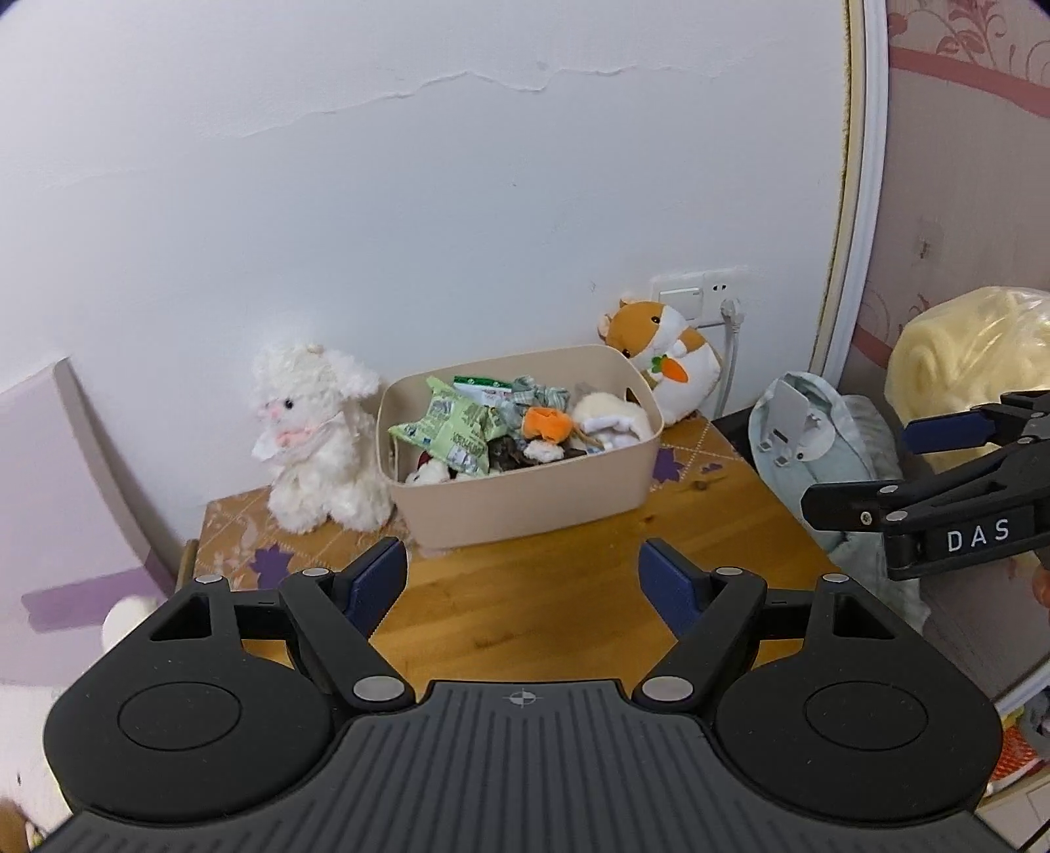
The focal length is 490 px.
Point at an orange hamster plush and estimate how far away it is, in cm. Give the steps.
Position in the image: (676, 359)
Opposite edges: (625, 300), (701, 402)
Size in pixels = sqrt((701 - 625)^2 + (402 - 300)^2) = 127 px
Real size: about 17.9 cm
Distance = focal length * real size / size in pixels = 490 * 17.9 / 127 = 69.1 cm
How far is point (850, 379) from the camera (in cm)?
84.6
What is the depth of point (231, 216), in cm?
43.0
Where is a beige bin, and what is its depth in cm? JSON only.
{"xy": [541, 499], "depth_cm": 50.7}
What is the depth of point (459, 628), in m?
0.483
